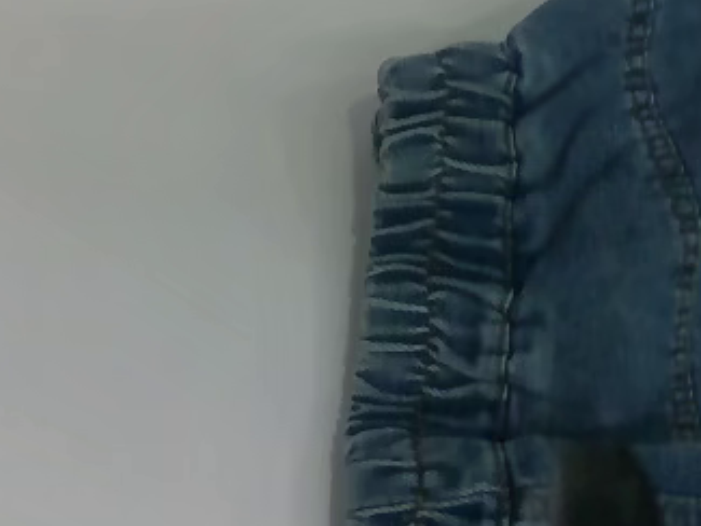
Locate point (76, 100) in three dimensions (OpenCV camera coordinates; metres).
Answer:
(-0.080, -0.048, 0.390)

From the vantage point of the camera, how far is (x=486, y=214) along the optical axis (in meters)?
0.37

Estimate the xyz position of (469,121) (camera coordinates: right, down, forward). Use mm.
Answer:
(34, -41, 377)

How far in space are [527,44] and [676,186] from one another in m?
0.06

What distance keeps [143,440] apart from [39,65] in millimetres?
116

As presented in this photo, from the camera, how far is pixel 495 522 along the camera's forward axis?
336 mm

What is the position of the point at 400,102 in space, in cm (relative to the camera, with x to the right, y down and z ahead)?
(1.4, -4.6, 37.5)

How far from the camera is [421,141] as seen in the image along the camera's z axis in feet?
1.23

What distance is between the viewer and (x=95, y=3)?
1.320ft

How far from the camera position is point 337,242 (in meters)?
0.39

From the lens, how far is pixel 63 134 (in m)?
0.39

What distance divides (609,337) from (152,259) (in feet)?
0.43

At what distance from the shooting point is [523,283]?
367mm

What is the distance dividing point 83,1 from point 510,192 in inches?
5.57

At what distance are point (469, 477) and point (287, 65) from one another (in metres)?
0.14

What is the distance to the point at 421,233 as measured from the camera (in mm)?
367

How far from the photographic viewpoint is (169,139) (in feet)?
1.29

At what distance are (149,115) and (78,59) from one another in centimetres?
2.7
